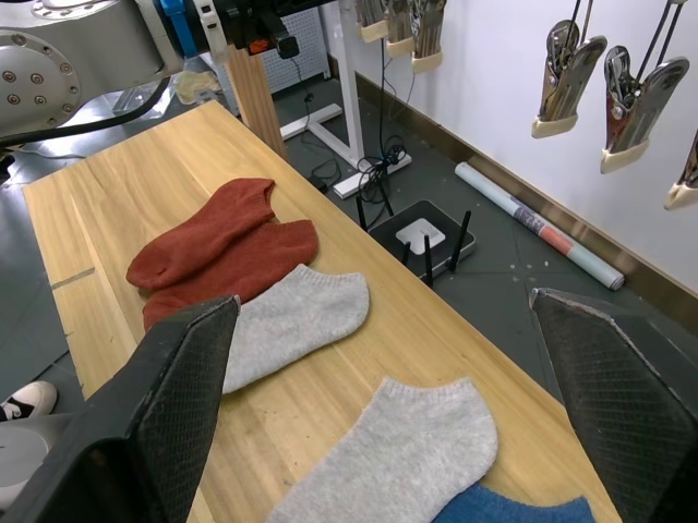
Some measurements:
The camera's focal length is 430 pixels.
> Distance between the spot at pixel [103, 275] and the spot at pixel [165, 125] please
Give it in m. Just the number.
0.28
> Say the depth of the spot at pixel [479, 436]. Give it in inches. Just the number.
11
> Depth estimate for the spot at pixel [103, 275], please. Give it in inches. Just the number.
17
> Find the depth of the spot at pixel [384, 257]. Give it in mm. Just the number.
402
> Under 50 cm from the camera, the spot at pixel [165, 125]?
No.
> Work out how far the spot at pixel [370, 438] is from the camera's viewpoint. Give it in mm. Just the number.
290
